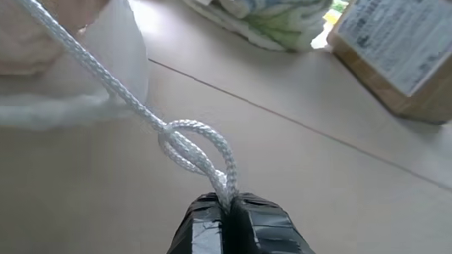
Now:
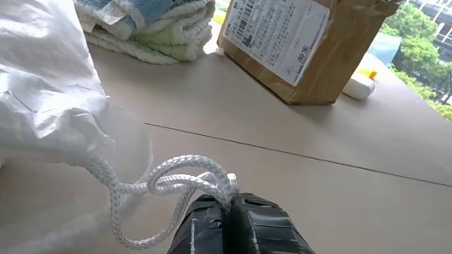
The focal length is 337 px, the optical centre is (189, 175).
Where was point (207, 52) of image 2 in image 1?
[314, 47]
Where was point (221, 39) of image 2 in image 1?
[332, 36]
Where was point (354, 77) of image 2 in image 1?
out of view
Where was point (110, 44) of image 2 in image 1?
[223, 21]
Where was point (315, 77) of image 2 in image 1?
[434, 91]
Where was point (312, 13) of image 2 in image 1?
[451, 19]
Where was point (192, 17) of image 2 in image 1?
[310, 6]
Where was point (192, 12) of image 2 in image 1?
[313, 1]
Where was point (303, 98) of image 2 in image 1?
[415, 111]
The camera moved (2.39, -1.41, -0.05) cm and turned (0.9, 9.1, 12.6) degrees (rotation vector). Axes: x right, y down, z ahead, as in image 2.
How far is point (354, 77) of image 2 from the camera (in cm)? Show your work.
Match in image 1: out of view, so can't triangulate
Depth by eye ≈ 39.1 cm
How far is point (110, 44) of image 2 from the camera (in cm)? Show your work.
Match in image 1: (223, 21)
Lens distortion: small
Without the rotation = (223, 21) rotated by (-0.9, -9.1, -12.6) degrees = (136, 29)
Disparity in x = 136 - 110 = 26 px
Pixels from centre = 136 - 189 = -53 px
Depth = (focal length · move right - pixels from centre · move ahead) / disparity = (337 · 2.39 - (-53) · (-0.05)) / 26 = (805.43 - 2.65) / 26 = 802.78 / 26 = 30.9 cm
